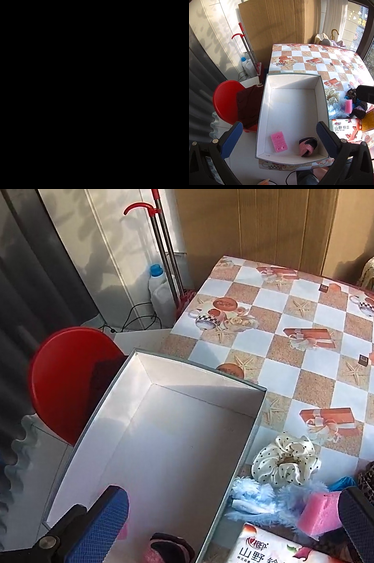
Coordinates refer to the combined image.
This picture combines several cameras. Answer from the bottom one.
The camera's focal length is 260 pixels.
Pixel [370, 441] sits 12.6 inches from the camera.
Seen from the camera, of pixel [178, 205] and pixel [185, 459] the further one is pixel [178, 205].
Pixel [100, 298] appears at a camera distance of 48.1 inches.
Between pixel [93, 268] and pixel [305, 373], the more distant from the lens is pixel [93, 268].
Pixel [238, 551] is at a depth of 9.3 inches.
